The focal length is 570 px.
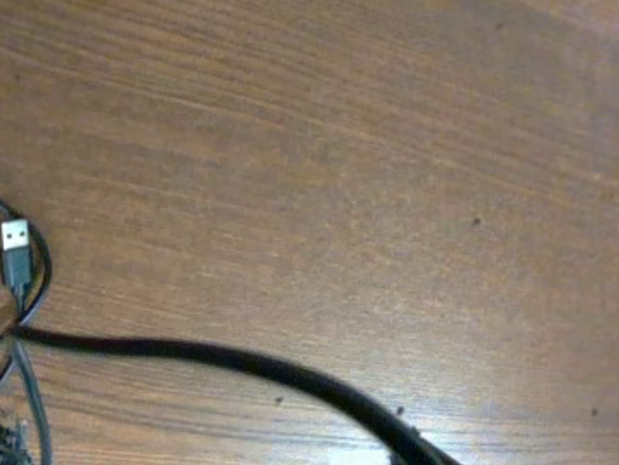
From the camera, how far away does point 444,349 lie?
33.8 cm

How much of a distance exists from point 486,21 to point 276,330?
210 mm

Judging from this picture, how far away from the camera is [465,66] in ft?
1.104

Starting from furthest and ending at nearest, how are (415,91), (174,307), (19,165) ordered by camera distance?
(415,91) > (174,307) > (19,165)

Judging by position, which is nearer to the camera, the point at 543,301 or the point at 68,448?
the point at 68,448

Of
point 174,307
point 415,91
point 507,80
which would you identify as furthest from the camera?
point 507,80

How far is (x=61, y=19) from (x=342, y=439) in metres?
0.259

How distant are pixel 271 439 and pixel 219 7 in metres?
0.223

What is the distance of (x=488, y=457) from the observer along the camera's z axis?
1.160ft

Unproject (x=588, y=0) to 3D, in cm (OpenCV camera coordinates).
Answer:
(16.2, -13.6, 37.0)

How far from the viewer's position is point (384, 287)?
32.0cm

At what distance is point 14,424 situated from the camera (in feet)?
0.798

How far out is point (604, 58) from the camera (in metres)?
0.376

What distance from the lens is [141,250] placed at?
26.6cm

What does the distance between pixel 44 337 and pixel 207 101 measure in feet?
0.456

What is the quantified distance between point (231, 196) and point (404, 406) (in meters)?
0.157

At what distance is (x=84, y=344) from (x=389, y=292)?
0.166 meters

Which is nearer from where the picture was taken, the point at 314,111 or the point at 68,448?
the point at 68,448

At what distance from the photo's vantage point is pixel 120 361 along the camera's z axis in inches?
10.35

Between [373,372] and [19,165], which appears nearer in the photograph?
[19,165]

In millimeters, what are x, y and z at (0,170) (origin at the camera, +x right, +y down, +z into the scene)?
(-140, -29, 239)

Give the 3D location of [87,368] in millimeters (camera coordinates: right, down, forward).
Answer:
(-107, 66, 257)

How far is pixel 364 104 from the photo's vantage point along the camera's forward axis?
0.312 metres
